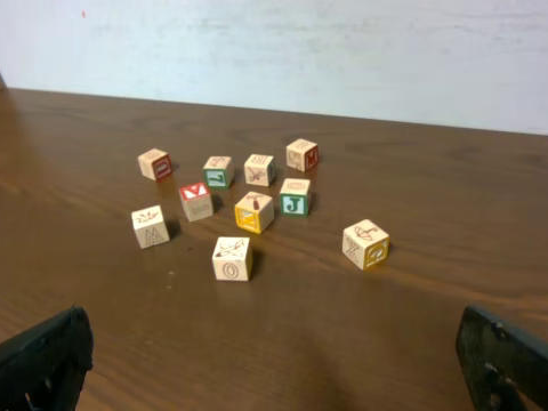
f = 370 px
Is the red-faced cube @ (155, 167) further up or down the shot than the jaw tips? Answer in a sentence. The red-faced cube @ (155, 167) is further up in the shot.
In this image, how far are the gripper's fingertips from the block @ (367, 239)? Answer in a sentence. The block @ (367, 239) lies roughly 25.6cm from the fingertips.
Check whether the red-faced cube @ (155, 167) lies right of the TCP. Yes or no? No
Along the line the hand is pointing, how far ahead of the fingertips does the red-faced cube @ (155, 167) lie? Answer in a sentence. Looking down the gripper's axis, the fingertips are behind the red-faced cube @ (155, 167) by 39.6cm.
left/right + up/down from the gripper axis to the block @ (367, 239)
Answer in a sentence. Aligning the claw with the block @ (367, 239) in the gripper's frame takes 8.8cm to the right and 9.7cm down.
